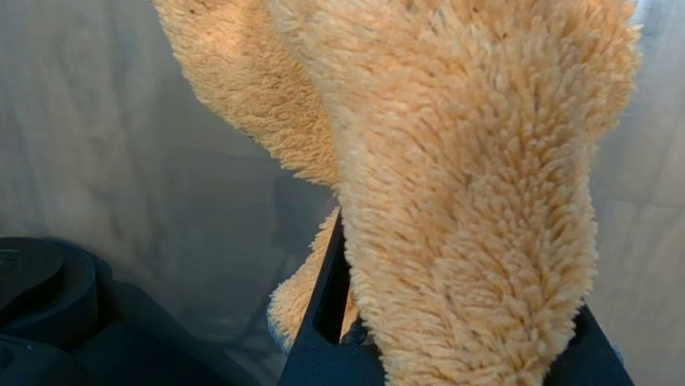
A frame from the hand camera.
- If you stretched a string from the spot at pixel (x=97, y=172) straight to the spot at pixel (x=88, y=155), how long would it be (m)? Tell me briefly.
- Around 0.017 m, point to point.
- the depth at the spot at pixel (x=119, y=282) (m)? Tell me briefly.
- Somewhere near 0.533 m.
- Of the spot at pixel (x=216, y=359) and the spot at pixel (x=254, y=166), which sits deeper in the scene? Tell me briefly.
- The farther one is the spot at pixel (x=216, y=359).
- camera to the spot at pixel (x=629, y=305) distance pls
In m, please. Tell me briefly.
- Close to 0.450 m.
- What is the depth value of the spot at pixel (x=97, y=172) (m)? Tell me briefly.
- Depth: 0.490 m.
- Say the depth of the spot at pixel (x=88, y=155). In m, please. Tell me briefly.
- Looks like 0.484 m.
